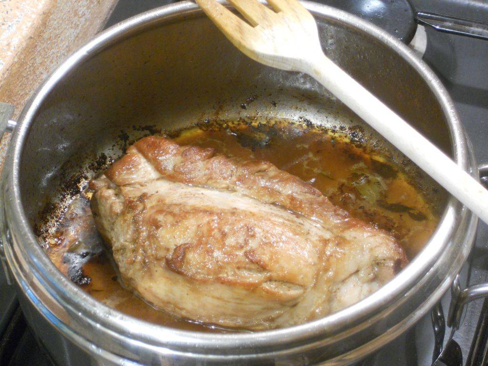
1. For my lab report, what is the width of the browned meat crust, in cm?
9.3
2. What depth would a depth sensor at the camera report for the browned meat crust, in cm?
41.5
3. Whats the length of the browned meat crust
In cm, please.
17.0
